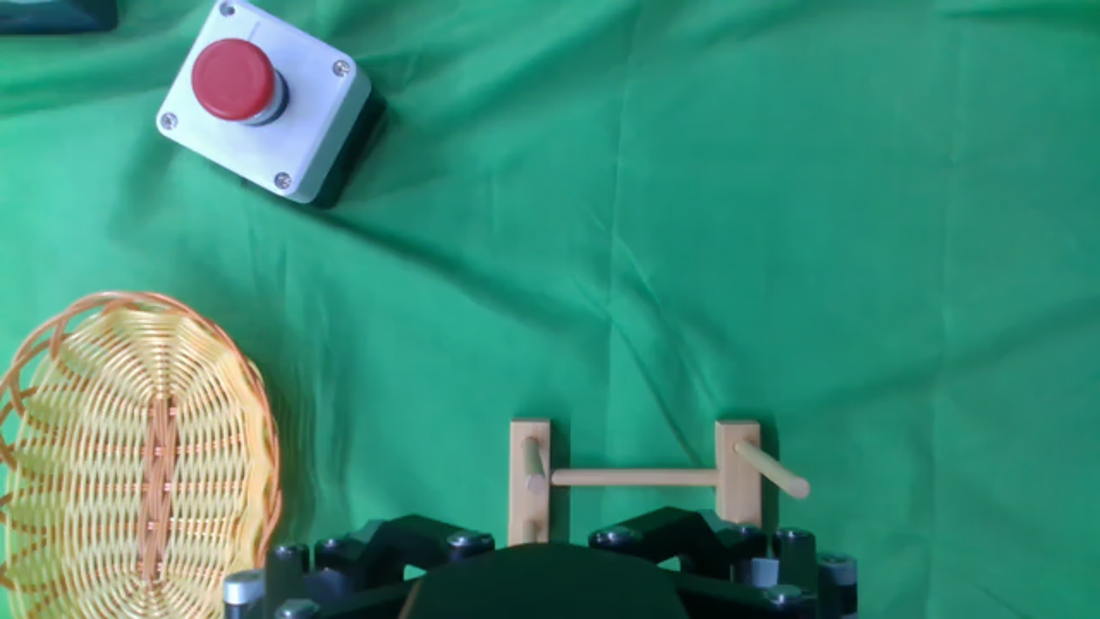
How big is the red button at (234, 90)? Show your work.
Real size ≈ 3.3 cm
Endpoints: (234, 40), (234, 121)
Size in pixels = 121 - 40 = 81 px
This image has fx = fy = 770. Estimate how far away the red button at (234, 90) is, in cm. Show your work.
Distance from the camera = focal length * real size / size in pixels = 770 * 3.3 / 81 = 31.4 cm
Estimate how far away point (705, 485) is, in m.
0.42
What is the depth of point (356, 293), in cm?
42.2
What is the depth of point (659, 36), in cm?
42.6
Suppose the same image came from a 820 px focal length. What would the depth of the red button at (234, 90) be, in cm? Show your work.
Distance from the camera = focal length * real size / size in pixels = 820 * 3.3 / 81 = 33.4 cm
